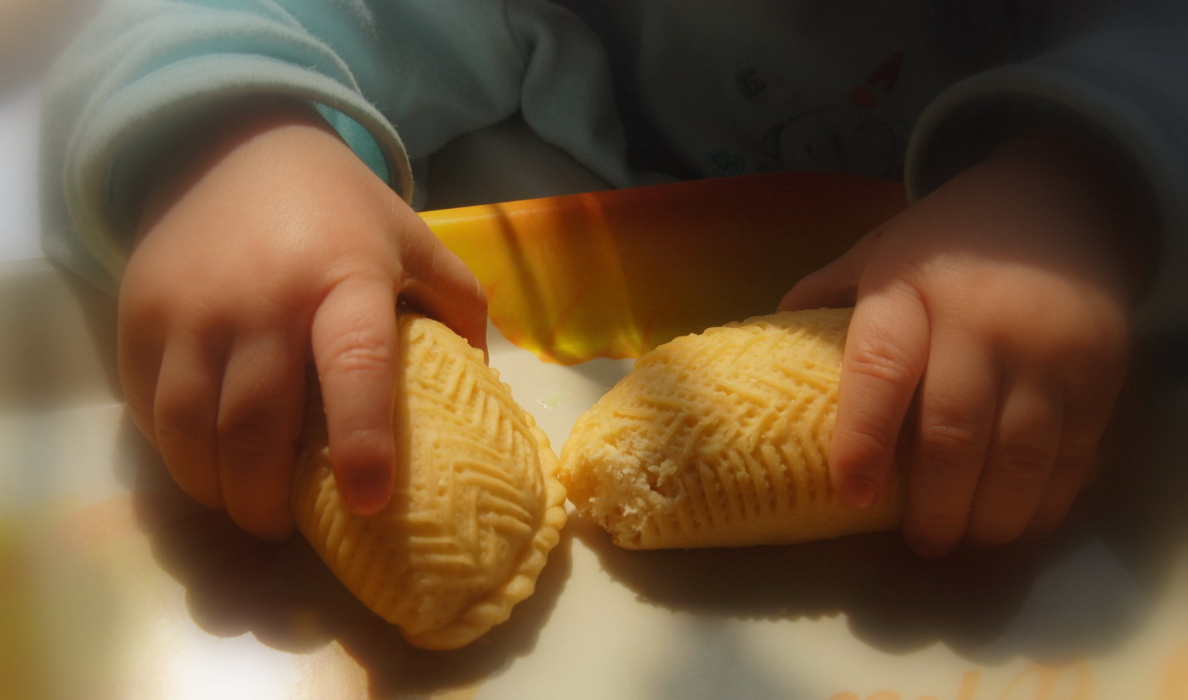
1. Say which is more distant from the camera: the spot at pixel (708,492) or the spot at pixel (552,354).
spot at pixel (552,354)
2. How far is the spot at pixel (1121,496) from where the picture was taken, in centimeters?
18.7
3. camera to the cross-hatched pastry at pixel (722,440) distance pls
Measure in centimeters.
16.5
